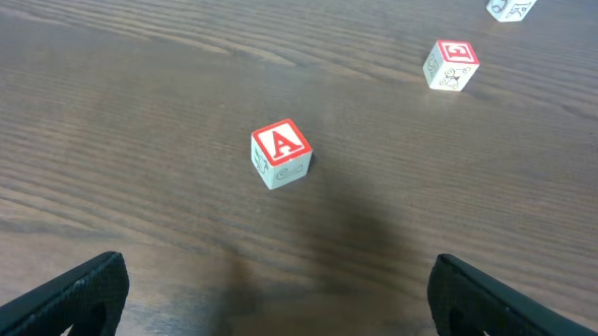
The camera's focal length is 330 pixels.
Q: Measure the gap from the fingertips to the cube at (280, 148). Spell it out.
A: one hundred seventeen millimetres
